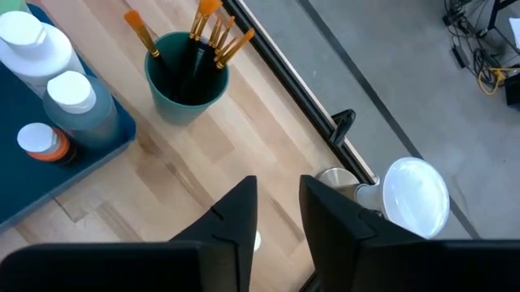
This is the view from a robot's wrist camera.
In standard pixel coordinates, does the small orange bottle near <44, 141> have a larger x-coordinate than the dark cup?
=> No
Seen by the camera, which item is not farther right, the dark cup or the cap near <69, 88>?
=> The cap
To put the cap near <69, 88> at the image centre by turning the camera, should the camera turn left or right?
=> Left
